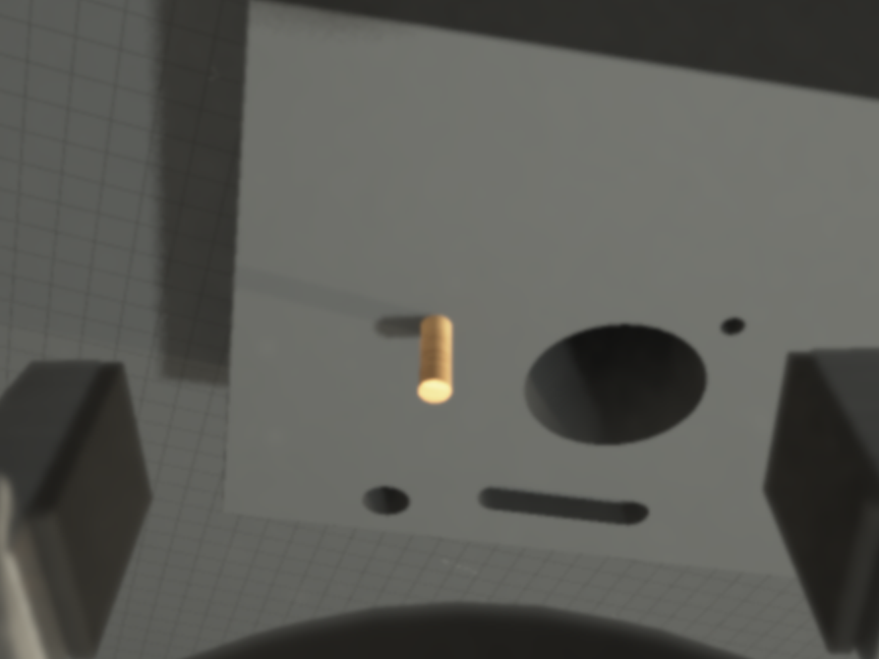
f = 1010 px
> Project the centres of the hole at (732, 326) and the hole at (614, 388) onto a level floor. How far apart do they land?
35 mm.
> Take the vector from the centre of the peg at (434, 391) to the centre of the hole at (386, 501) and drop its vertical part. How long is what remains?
74 mm.
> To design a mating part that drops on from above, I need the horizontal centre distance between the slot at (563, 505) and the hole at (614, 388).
52 mm.
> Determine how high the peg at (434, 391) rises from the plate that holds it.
21 mm.
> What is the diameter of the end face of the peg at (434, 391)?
7 mm.
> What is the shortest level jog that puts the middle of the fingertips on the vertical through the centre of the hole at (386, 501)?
163 mm.
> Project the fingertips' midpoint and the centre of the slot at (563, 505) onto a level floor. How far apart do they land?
166 mm.
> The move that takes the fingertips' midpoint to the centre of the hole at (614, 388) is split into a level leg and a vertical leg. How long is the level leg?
119 mm.
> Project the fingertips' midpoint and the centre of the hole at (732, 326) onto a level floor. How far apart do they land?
112 mm.
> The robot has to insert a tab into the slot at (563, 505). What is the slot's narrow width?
12 mm.
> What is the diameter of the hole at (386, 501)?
14 mm.
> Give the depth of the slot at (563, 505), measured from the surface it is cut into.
8 mm.
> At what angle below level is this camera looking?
45°.
